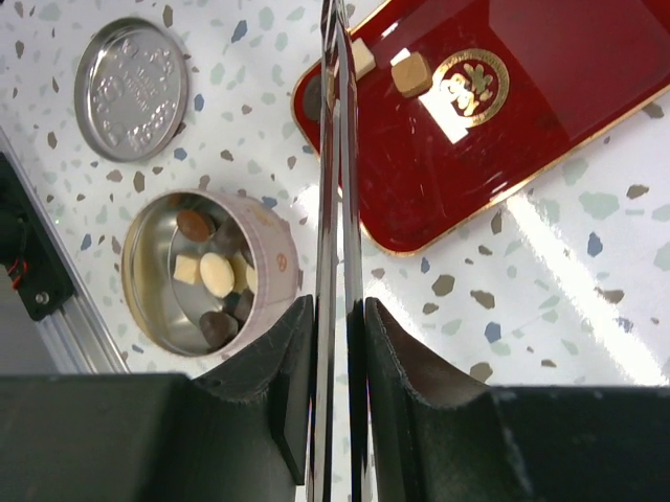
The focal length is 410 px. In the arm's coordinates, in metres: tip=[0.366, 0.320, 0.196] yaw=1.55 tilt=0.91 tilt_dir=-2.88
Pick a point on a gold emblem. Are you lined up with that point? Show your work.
Gold emblem: at (473, 77)
Going straight down, the gripper lands at: (419, 278)
Offset right in the picture: about 0.040 m
Offset up in the picture: about 0.147 m
Picture right, in the arm's axes = (cos(yaw), sin(yaw)) = (cos(1.55), sin(1.55)) = (0.021, 1.000)
Picture up, in the arm's axes = (-sin(yaw), cos(yaw)) = (-1.000, 0.021)
Move = offset right * picture right + offset up * picture up = 0.040 * (0.021, 1.000) + 0.147 * (-1.000, 0.021) = (-0.146, 0.043) m
Goal = tip + move = (0.366, 0.320) + (-0.146, 0.043) = (0.220, 0.363) m
Distance to move = sqrt((-0.146)^2 + 0.043^2) = 0.152 m
Lined up (within 0.02 m)? 0.152 >= 0.02, so no
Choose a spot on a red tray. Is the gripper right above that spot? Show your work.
Red tray: at (559, 70)
Going straight down, the gripper lands at: (419, 278)
Offset right in the picture: about 0.096 m
Offset up in the picture: about 0.144 m
Picture right, in the arm's axes = (cos(yaw), sin(yaw)) = (cos(1.55), sin(1.55)) = (0.021, 1.000)
Picture up, in the arm's axes = (-sin(yaw), cos(yaw)) = (-1.000, 0.021)
Move = offset right * picture right + offset up * picture up = 0.096 * (0.021, 1.000) + 0.144 * (-1.000, 0.021) = (-0.142, 0.099) m
Goal = tip + move = (0.366, 0.320) + (-0.142, 0.099) = (0.224, 0.419) m
Distance to move = sqrt((-0.142)^2 + 0.099^2) = 0.173 m
Lined up (within 0.02 m)? 0.173 >= 0.02, so no
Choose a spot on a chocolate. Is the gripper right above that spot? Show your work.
Chocolate: at (196, 225)
Going straight down, the gripper lands at: (419, 278)
Offset right in the picture: about -0.189 m
Offset up in the picture: about 0.042 m
Picture right, in the arm's axes = (cos(yaw), sin(yaw)) = (cos(1.55), sin(1.55)) = (0.021, 1.000)
Picture up, in the arm's axes = (-sin(yaw), cos(yaw)) = (-1.000, 0.021)
Move = offset right * picture right + offset up * picture up = -0.189 * (0.021, 1.000) + 0.042 * (-1.000, 0.021) = (-0.046, -0.188) m
Goal = tip + move = (0.366, 0.320) + (-0.046, -0.188) = (0.320, 0.132) m
Distance to move = sqrt((-0.046)^2 + (-0.188)^2) = 0.194 m
Lined up (within 0.02 m)? 0.194 >= 0.02, so no
